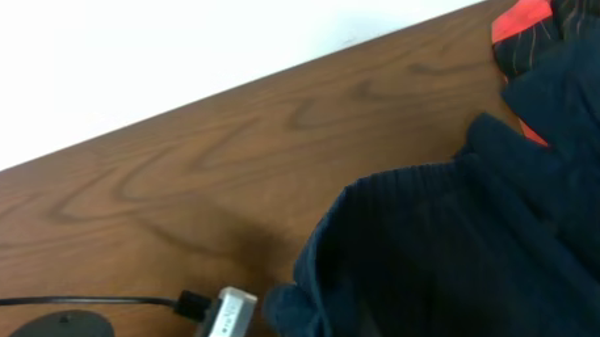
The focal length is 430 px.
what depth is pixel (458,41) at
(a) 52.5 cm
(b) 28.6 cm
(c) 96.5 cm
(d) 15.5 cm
a
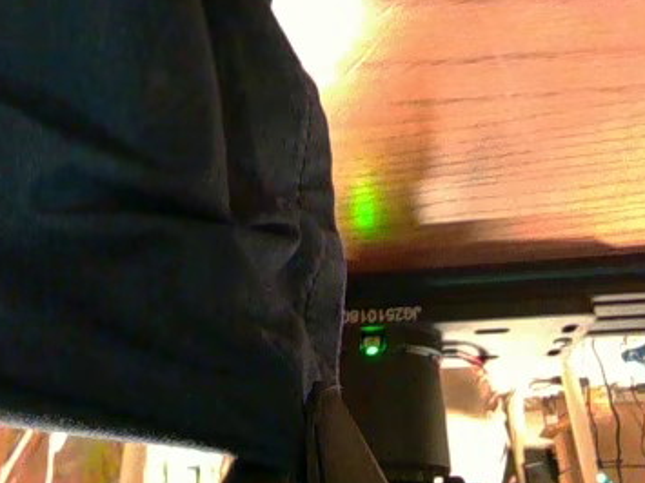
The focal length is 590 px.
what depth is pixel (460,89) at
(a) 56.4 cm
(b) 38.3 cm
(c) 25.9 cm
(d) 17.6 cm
d
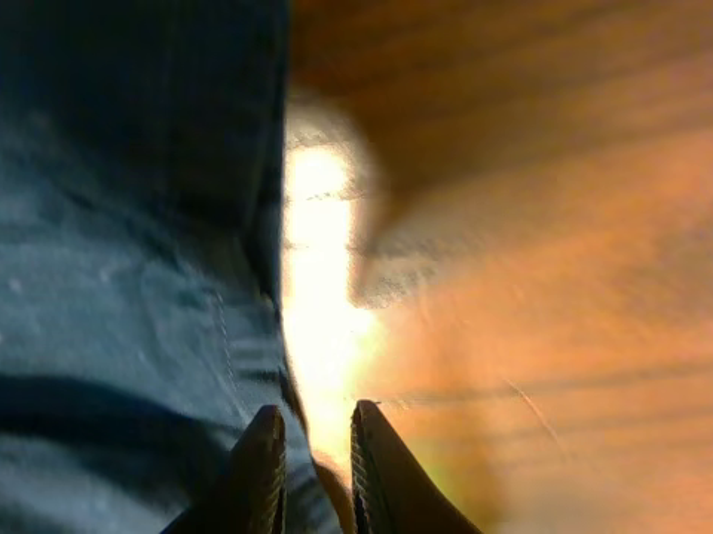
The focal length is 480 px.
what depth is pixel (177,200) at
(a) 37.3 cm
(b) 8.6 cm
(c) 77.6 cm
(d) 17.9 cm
b
